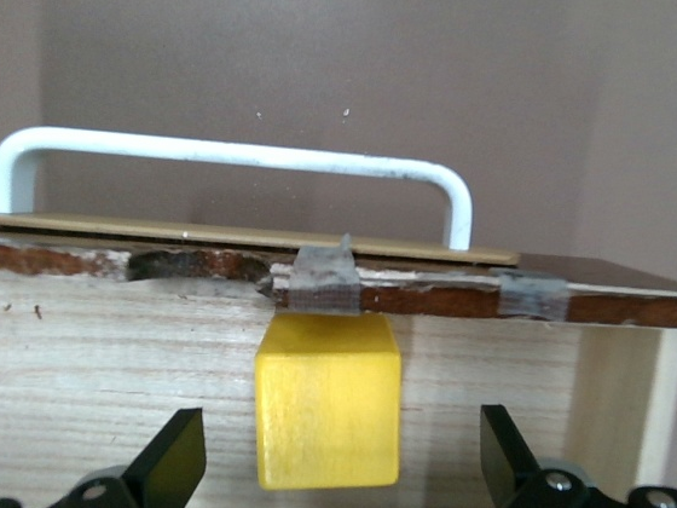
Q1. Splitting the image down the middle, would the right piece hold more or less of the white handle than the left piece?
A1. Less

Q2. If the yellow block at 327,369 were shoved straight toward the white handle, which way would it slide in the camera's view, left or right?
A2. Left

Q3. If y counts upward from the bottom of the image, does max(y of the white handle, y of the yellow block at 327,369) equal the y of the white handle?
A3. Yes

